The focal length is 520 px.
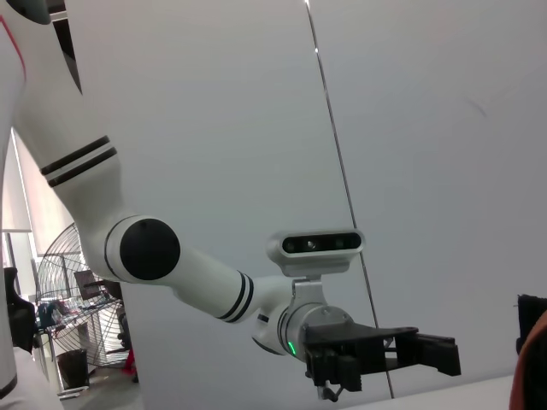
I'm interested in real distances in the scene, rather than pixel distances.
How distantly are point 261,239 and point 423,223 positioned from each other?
0.27 m

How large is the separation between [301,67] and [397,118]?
181mm

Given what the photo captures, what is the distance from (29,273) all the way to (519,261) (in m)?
3.74

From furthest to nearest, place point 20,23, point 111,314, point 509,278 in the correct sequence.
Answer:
point 111,314, point 509,278, point 20,23

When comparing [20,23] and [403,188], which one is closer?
[20,23]

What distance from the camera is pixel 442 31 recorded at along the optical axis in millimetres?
865

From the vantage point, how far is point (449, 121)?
2.827 feet

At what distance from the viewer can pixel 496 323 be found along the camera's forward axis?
85.7 centimetres

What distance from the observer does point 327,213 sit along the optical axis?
863mm

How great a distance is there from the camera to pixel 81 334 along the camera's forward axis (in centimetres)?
467.7

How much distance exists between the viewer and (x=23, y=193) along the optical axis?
144.54 inches

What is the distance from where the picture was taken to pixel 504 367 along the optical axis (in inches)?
33.71

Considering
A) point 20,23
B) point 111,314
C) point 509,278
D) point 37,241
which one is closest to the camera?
point 20,23

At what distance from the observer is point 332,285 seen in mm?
863

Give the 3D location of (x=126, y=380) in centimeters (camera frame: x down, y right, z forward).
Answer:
(140.1, -122.3, 419.2)

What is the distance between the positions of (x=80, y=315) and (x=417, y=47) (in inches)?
176.71

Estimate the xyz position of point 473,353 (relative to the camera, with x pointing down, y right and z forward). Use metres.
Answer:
(0.242, 0.318, 0.858)

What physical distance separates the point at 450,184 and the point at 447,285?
0.17 m

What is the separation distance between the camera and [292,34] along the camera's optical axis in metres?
0.87

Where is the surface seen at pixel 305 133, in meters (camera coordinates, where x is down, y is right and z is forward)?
(-0.122, 0.044, 0.863)

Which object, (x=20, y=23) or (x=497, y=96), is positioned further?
(x=497, y=96)

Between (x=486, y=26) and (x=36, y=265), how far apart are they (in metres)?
3.74

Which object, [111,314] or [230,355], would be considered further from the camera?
[111,314]
